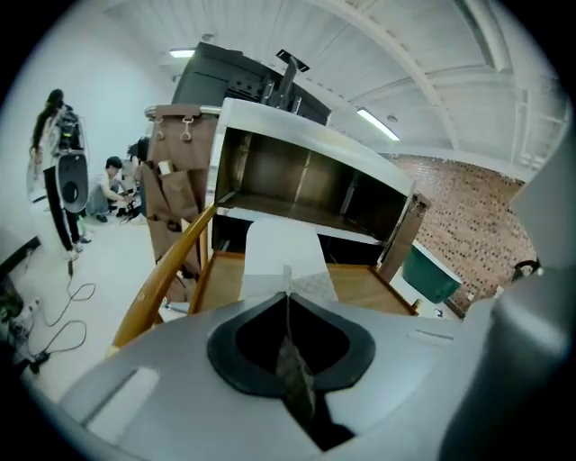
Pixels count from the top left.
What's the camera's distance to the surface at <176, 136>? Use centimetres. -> The camera sees the surface at <176, 136> at a depth of 27.0 cm.
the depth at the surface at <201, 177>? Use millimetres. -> The surface at <201, 177> sits 326 mm from the camera.
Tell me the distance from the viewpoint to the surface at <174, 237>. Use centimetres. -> The estimated depth of the surface at <174, 237> from the camera is 38.1 cm.
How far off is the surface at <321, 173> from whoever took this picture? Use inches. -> In camera coordinates, the surface at <321, 173> has a depth of 31.2 in.
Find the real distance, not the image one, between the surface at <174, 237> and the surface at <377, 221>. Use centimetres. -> A straight line from the surface at <174, 237> to the surface at <377, 221> would be 87.6 cm long.
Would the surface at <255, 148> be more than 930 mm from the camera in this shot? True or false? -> False.
